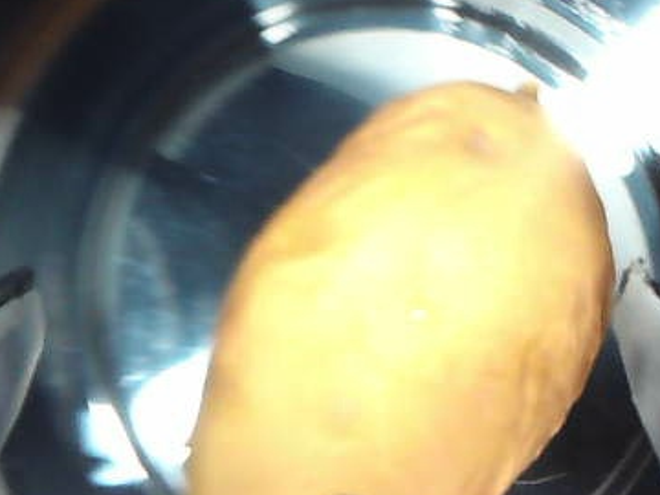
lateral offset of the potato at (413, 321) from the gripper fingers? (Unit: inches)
right by 0.5 inches
